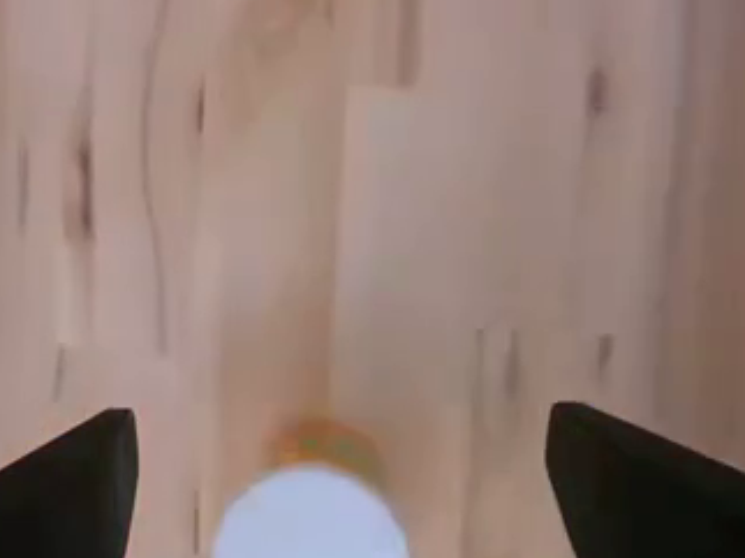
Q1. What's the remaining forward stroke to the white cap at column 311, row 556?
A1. 0.041 m.

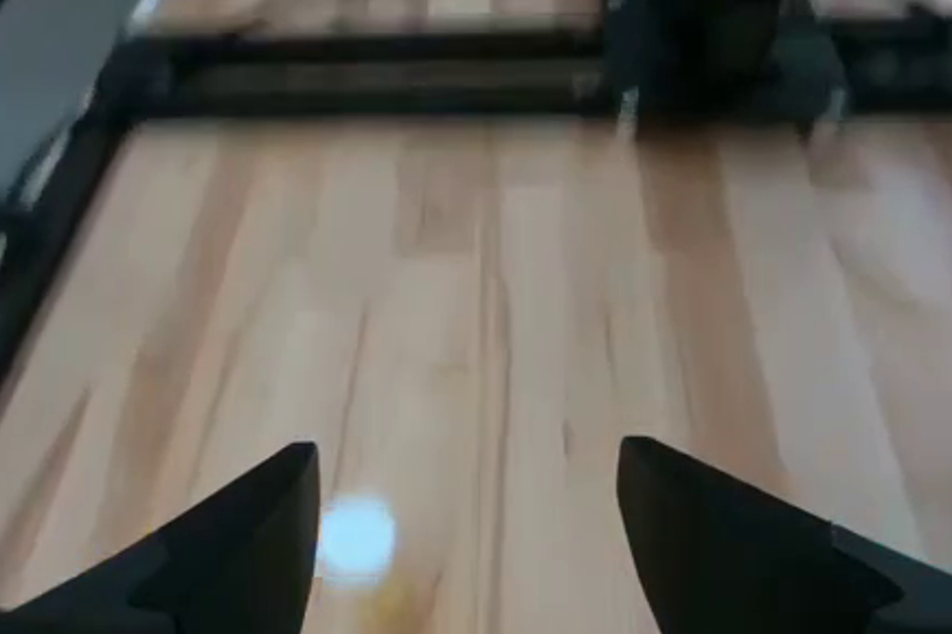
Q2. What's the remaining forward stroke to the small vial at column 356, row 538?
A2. 0.145 m.

